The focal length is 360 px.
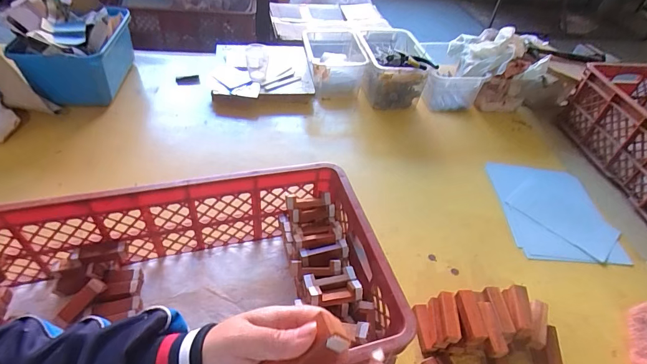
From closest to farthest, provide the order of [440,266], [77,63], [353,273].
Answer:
[353,273]
[440,266]
[77,63]

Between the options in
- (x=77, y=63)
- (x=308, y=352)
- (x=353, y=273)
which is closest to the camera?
(x=308, y=352)

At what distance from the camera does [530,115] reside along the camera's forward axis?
116.8cm

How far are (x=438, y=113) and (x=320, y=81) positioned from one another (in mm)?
368

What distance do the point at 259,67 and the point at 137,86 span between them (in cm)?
35.5

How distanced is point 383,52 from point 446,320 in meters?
0.837

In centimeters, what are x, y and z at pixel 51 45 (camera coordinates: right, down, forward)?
(-61.8, -30.9, 82.3)

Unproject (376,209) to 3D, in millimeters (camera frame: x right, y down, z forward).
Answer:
(115, 59, 793)

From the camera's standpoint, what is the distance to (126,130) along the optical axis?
0.903 meters

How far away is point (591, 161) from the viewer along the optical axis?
998 millimetres

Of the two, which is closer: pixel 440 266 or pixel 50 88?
pixel 440 266

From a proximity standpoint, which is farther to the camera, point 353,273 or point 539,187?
point 539,187

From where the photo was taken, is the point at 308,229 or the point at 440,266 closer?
the point at 308,229

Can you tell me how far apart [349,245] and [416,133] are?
54.0 cm

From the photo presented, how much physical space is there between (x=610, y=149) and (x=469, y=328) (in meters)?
0.733

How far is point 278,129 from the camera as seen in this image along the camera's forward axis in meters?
0.957

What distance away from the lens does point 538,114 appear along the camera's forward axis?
117.0cm

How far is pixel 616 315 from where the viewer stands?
0.661m

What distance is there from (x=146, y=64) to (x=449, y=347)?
1.086 m

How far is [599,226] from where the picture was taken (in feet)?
2.701

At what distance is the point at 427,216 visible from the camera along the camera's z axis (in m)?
0.788

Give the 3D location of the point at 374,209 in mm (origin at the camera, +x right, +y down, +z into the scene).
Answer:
(112, 59, 792)

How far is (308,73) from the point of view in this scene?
1.043m
